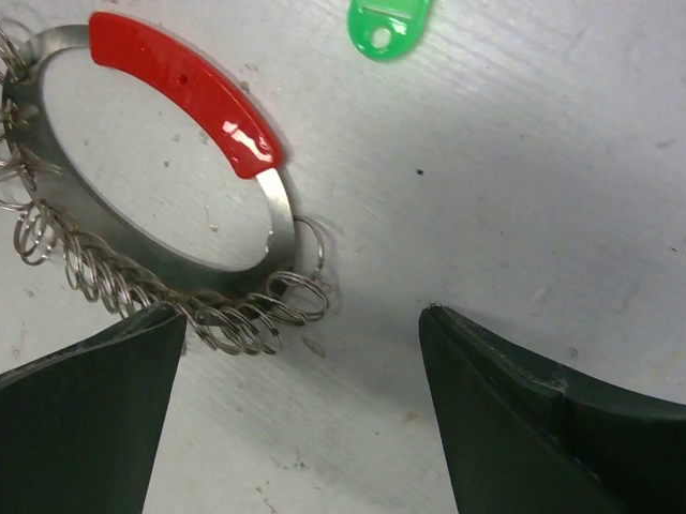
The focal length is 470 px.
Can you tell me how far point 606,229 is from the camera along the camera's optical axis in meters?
0.136

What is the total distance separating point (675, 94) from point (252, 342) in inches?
5.86

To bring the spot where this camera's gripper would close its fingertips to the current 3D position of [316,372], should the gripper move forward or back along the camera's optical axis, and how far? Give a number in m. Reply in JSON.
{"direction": "forward", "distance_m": 0.023}

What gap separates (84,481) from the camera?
8.4cm

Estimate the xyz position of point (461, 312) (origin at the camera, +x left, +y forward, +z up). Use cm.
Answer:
(-3.8, 15.2, -1.8)

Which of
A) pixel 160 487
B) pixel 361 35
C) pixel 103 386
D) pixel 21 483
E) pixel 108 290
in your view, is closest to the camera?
pixel 21 483

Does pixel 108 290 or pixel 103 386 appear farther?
pixel 108 290

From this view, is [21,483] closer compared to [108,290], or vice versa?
[21,483]

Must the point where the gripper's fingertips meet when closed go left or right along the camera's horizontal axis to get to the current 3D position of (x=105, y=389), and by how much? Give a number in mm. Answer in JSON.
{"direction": "left", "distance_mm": 35}

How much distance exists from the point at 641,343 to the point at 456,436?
6.7 centimetres

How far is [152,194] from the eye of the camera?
0.167m

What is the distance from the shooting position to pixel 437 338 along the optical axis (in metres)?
0.132

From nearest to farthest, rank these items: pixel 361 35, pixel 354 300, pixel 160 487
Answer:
pixel 361 35 < pixel 354 300 < pixel 160 487

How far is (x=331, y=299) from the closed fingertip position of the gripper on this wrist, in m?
0.017

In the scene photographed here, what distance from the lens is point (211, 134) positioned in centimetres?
15.2

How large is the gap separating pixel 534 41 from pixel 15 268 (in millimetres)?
216

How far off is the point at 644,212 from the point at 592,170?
1.8 centimetres

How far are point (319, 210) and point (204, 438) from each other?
4.49 inches

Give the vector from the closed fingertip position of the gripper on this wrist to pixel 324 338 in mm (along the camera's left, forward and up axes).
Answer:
(-7, 18, -11)

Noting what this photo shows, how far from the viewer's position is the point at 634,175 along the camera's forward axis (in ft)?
0.428

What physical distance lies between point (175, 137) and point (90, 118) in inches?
1.42

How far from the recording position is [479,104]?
0.134 metres

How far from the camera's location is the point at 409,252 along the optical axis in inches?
5.94

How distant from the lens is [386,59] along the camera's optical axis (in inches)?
5.34

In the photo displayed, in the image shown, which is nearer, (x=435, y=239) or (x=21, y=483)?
(x=21, y=483)

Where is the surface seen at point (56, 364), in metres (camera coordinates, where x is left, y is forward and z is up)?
(0.056, 0.086, -0.021)

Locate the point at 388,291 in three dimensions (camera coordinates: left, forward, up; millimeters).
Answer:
(-15, 156, -12)
